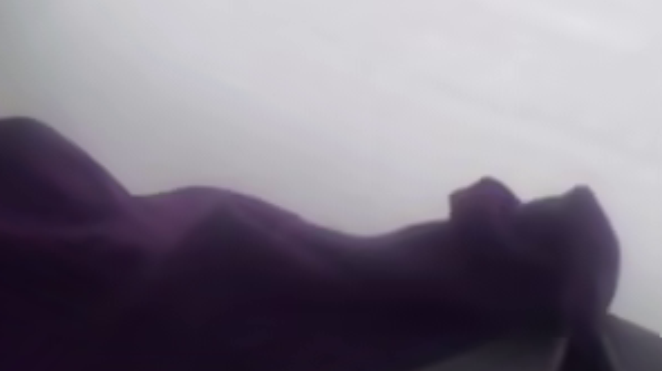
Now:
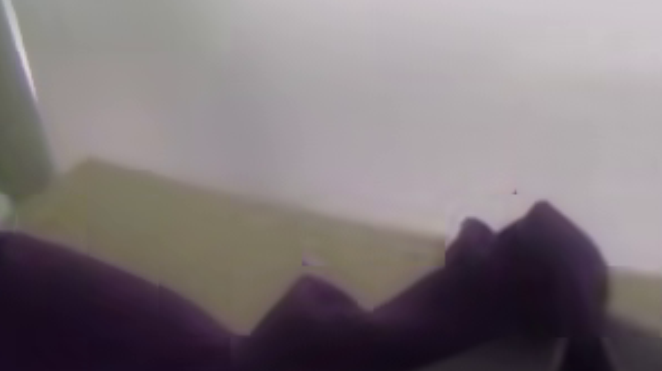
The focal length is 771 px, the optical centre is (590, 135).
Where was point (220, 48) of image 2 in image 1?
[20, 59]
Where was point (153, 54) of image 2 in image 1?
out of view
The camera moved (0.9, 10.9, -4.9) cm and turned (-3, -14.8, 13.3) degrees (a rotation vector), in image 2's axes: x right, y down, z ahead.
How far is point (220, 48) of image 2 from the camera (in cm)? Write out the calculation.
In image 1: (20, 59)
Lens distortion: too large to triangulate
Depth by eye ≈ 86.5 cm
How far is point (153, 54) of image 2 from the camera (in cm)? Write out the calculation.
In image 1: out of view, so can't triangulate
Depth by eye ≈ 92.2 cm
